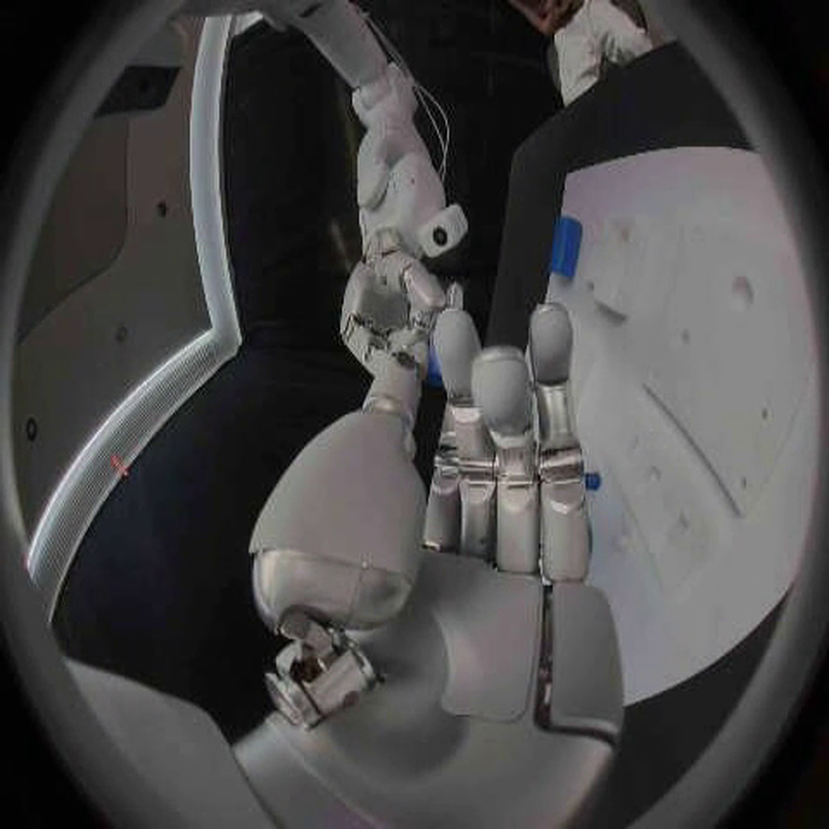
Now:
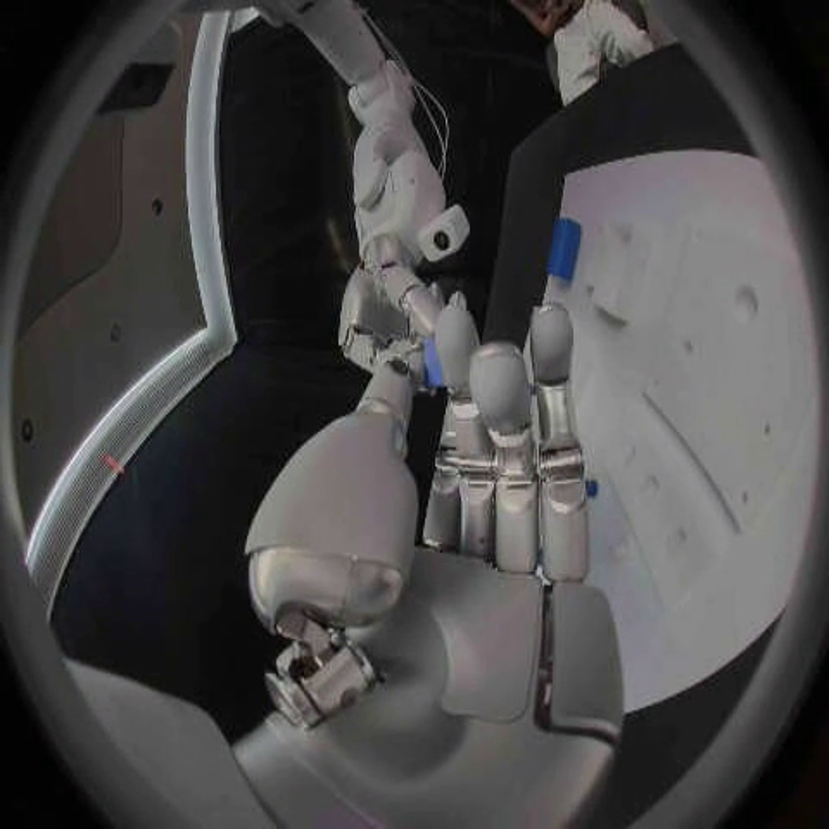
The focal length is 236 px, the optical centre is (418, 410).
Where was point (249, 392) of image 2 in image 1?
[252, 393]
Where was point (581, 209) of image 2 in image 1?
[581, 208]
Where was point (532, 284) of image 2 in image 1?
[534, 282]
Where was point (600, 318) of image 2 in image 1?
[600, 313]
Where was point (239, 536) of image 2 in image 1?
[241, 535]
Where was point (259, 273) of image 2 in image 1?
[263, 275]
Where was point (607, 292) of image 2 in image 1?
[607, 288]
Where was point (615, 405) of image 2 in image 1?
[616, 397]
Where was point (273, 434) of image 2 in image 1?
[277, 434]
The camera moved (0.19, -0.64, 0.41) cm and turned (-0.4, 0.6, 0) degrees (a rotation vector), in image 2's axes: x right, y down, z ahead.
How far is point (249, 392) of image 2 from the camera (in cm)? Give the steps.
In image 1: (252, 393)
Lens distortion: too large to triangulate
Estimated depth ≈ 132.7 cm
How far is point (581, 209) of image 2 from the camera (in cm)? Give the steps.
In image 1: (581, 208)
Lens distortion: too large to triangulate
Estimated depth ≈ 20.6 cm
